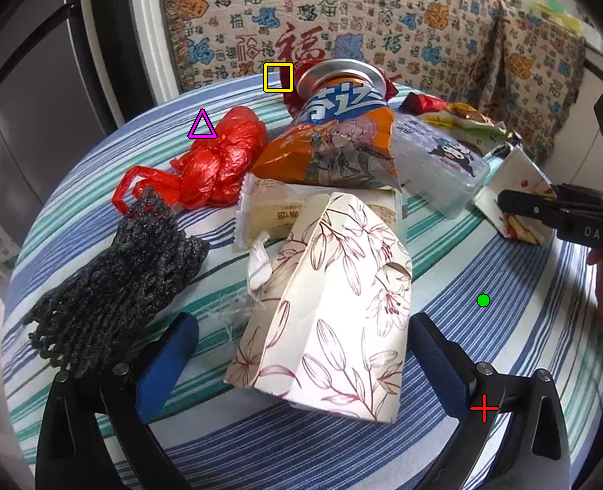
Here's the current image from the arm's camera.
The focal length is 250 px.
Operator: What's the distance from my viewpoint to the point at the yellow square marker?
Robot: About 12.9 in.
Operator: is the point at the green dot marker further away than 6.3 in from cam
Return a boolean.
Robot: False
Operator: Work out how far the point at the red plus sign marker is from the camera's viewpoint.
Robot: About 1.7 in.
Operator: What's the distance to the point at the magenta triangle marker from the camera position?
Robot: About 9.2 in.
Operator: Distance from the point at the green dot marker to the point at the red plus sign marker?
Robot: About 3.6 in.
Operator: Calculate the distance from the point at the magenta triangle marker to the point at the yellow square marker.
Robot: About 6.9 in.
